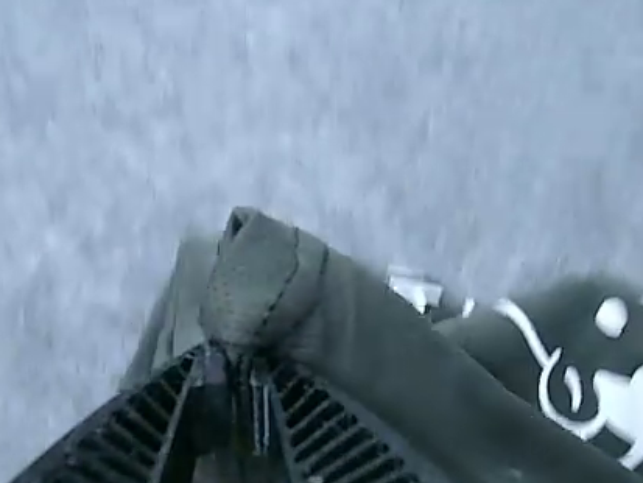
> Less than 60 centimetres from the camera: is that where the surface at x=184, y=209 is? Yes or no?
yes
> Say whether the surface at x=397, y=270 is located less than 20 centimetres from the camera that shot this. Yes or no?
no
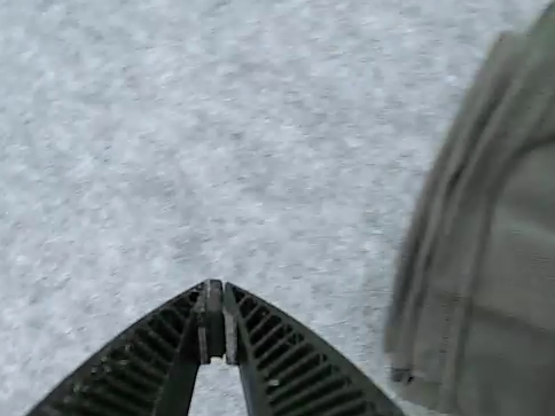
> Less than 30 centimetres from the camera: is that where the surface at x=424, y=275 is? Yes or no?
yes
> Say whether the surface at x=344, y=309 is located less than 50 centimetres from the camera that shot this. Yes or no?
yes
